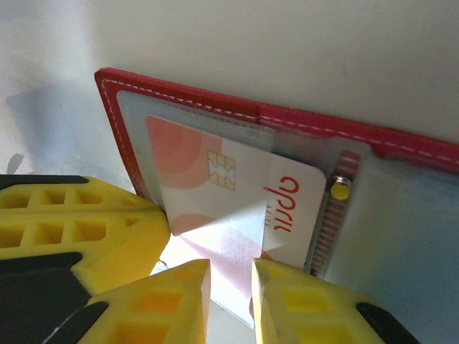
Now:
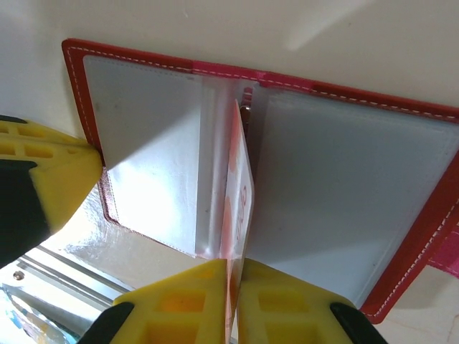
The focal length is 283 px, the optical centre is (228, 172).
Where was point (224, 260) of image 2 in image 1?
on the gripper
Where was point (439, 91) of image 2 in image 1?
out of view
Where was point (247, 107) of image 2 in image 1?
moved
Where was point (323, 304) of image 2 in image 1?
on the gripper
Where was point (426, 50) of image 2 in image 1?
out of view
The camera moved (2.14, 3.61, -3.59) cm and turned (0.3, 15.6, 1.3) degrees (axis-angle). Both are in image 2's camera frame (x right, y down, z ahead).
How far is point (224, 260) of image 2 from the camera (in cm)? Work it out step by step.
Match in image 1: it moves with the camera, so can't triangulate
Depth by eye ≈ 8.8 cm
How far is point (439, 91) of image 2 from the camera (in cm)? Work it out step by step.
Match in image 1: out of view, so can't triangulate
Depth by eye ≈ 8.2 cm
